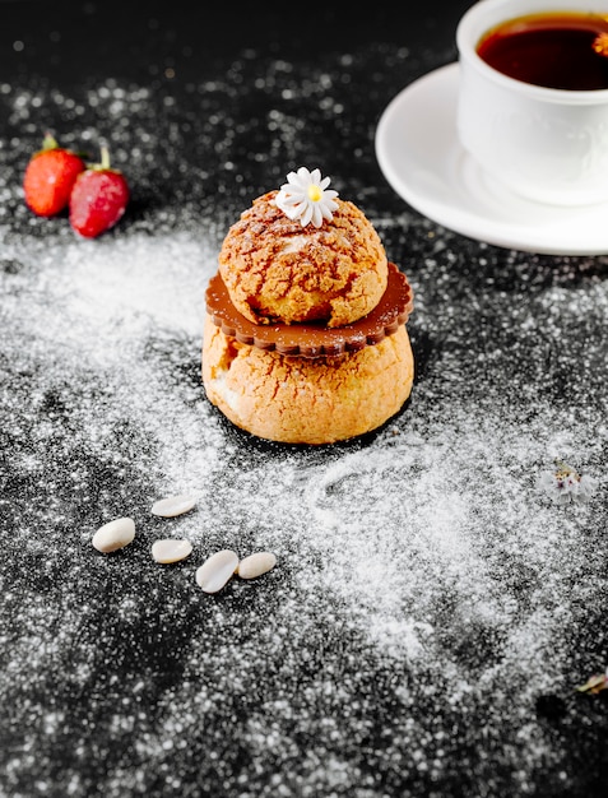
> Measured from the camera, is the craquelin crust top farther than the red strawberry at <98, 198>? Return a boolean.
false
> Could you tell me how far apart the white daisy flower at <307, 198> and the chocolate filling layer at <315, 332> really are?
4.6cm
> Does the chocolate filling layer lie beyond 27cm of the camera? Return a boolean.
true
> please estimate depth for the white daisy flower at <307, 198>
52.8cm
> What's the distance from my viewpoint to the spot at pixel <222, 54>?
80.1cm
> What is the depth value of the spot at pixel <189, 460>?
56.2cm
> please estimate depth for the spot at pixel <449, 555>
52.6cm
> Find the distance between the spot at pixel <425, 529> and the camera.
53.5cm
